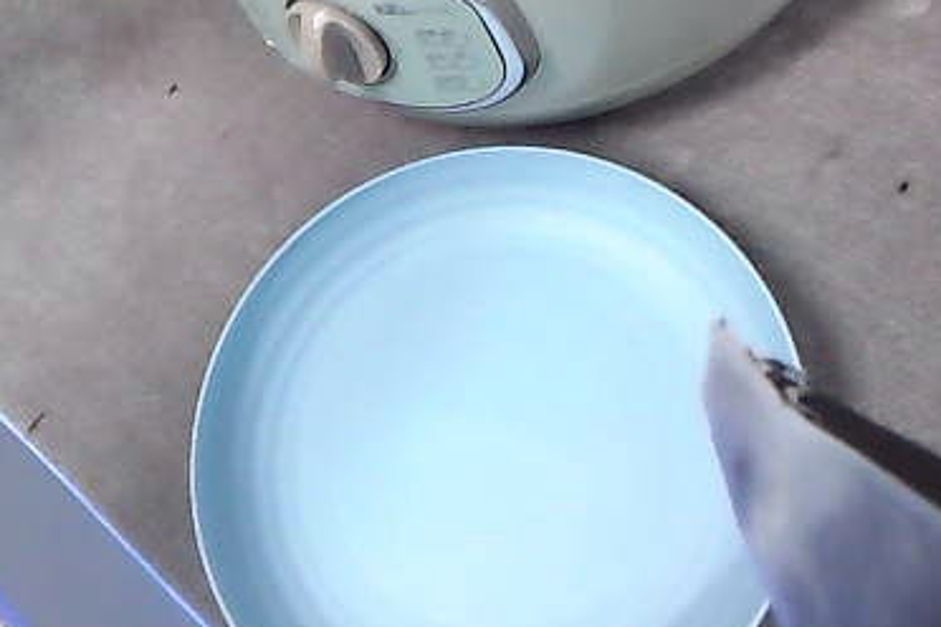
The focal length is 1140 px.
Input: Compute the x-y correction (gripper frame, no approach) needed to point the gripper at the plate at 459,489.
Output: right: 4.5cm; down: 16.6cm
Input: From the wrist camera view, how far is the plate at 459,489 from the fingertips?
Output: 26.0cm
